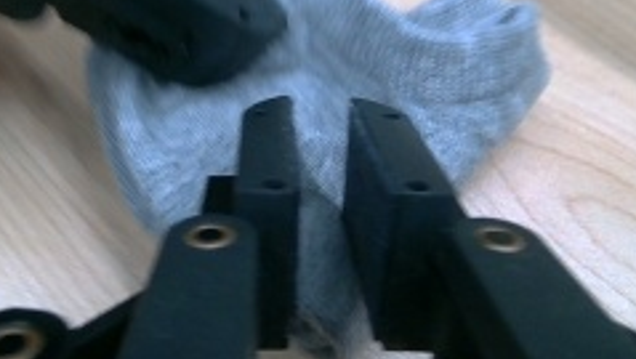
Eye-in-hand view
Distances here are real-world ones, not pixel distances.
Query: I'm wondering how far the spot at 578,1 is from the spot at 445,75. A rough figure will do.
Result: approx. 9 cm
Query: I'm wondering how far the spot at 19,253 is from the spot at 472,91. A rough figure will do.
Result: approx. 9 cm
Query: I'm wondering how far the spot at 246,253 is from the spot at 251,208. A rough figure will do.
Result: approx. 1 cm
